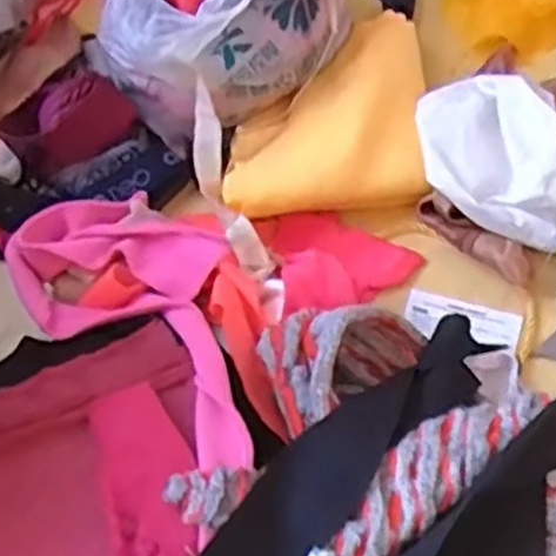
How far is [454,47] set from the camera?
0.795 meters

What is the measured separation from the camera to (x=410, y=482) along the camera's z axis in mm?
489

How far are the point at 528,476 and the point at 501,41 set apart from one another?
17.52 inches

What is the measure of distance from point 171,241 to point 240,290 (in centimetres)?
7.1

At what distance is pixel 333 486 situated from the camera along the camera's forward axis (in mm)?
497

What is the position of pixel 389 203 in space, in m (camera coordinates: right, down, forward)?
(0.092, -0.060, 0.684)

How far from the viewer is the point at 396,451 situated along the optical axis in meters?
0.502

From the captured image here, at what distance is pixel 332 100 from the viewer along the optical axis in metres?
0.716

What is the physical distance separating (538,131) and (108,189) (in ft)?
1.159

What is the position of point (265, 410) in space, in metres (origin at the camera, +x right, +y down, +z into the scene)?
(-0.009, 0.092, 0.568)

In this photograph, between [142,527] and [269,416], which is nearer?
[142,527]

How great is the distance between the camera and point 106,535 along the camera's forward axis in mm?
514

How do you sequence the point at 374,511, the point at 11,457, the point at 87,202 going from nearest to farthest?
the point at 374,511 → the point at 11,457 → the point at 87,202

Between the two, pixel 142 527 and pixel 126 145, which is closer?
pixel 142 527

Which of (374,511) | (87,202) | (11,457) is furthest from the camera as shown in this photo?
(87,202)

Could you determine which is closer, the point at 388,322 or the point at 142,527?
the point at 142,527

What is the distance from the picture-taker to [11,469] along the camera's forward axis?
1.785ft

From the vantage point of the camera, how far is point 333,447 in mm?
507

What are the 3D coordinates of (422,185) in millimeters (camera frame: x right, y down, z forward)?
(119, -76, 683)

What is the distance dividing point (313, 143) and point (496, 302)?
0.201 meters

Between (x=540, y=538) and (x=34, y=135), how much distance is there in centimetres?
50.2

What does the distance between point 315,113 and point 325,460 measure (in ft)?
1.073

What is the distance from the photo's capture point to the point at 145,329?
613mm
